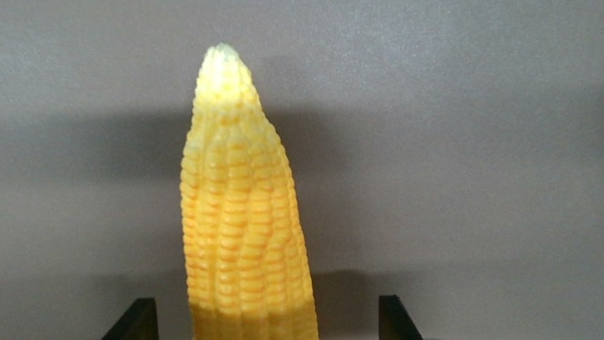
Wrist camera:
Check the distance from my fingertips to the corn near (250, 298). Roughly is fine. approx. 3 cm
